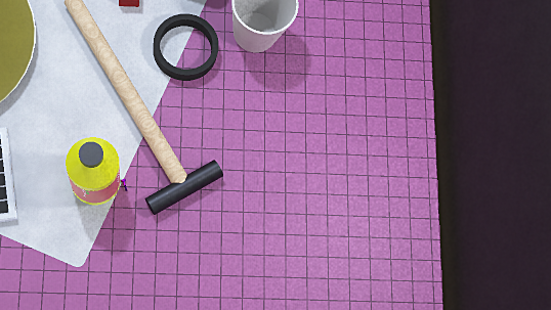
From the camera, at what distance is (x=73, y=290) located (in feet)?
3.762

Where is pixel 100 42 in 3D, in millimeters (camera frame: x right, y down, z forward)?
(-246, -159, 1215)

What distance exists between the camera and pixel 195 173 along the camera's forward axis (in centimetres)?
119.0

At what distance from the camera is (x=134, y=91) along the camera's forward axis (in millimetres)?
1207

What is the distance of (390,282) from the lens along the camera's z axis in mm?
1221

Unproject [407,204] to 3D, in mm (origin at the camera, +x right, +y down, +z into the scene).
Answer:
(187, 70, 1255)

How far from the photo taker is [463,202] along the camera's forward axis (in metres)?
1.218

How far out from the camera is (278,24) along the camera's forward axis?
1.271 meters

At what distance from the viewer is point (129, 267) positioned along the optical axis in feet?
3.828

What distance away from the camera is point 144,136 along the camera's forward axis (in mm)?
1199
